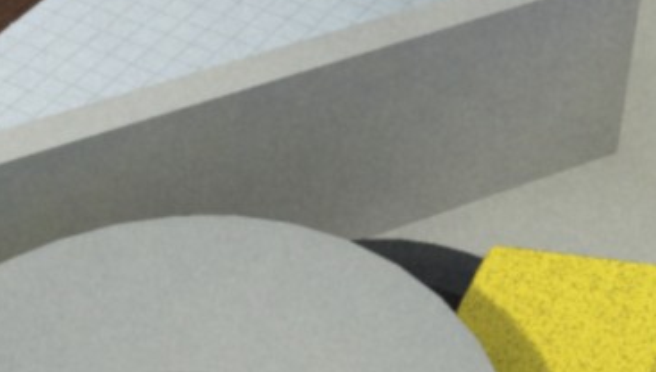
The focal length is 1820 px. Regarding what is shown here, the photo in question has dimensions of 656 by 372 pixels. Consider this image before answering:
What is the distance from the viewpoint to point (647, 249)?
561 millimetres

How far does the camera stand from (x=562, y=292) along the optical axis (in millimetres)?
438

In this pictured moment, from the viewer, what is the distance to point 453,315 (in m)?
0.411

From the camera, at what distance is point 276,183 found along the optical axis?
52.9 centimetres

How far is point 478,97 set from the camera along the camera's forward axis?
548 millimetres

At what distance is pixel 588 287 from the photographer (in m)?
0.436

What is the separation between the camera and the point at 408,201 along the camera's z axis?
56.1cm

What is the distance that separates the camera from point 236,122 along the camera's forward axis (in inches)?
19.96
